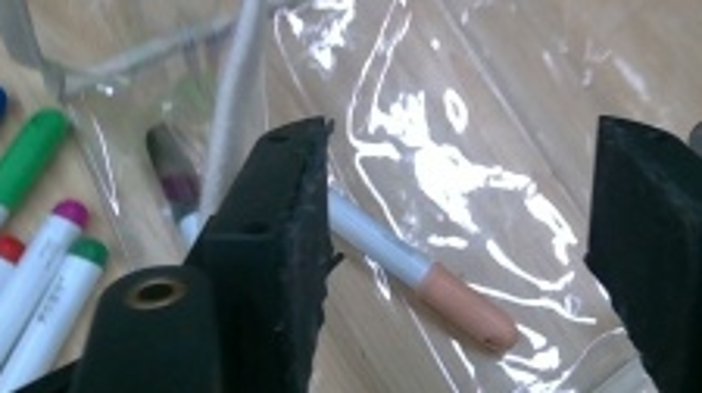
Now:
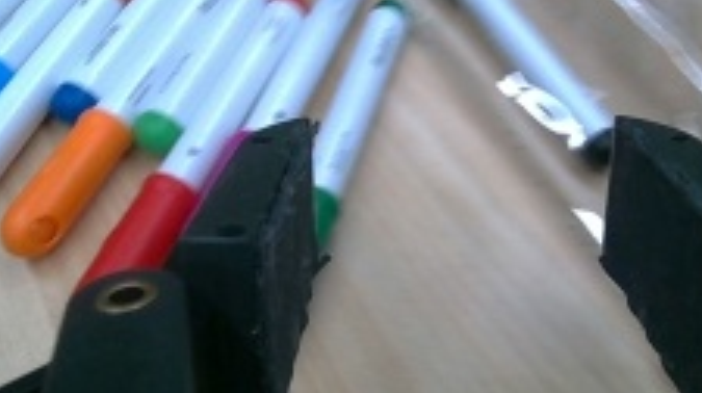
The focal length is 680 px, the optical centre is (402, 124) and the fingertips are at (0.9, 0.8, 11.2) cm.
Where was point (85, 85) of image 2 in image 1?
out of view
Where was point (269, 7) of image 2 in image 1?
out of view
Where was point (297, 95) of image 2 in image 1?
out of view
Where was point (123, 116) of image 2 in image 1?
out of view
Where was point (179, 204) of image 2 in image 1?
out of view
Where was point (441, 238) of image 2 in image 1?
out of view
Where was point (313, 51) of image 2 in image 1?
[5, 316]
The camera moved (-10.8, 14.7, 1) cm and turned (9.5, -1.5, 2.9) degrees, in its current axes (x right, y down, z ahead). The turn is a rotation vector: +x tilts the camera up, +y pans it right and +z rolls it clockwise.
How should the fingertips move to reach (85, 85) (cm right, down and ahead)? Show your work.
Match in image 1: out of view, so can't triangulate
Estimated depth ~ 21.5 cm
Right of the camera = (x - centre x) * depth / focal length = (85 - 402) * 21.5 / 680 = -10.0 cm
Down from the camera = (y - centre y) * depth / focal length = (85 - 124) * 21.5 / 680 = -1.2 cm
From the fingertips = (right, down, depth) - fingertips = (-10.0, -1.2, 21.5) - (0.9, 0.8, 11.2) = (-10.9, -2.0, 10.3) cm
Between the fingers? no
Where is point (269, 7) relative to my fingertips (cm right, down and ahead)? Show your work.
Match in image 1: out of view, so can't triangulate
Estimated depth ~ 24.3 cm
Right of the camera = (x - centre x) * depth / focal length = (269 - 402) * 24.3 / 680 = -4.8 cm
Down from the camera = (y - centre y) * depth / focal length = (7 - 124) * 24.3 / 680 = -4.2 cm
From the fingertips = (right, down, depth) - fingertips = (-4.8, -4.2, 24.3) - (0.9, 0.8, 11.2) = (-5.7, -5.0, 13.1) cm
Between the fingers? no
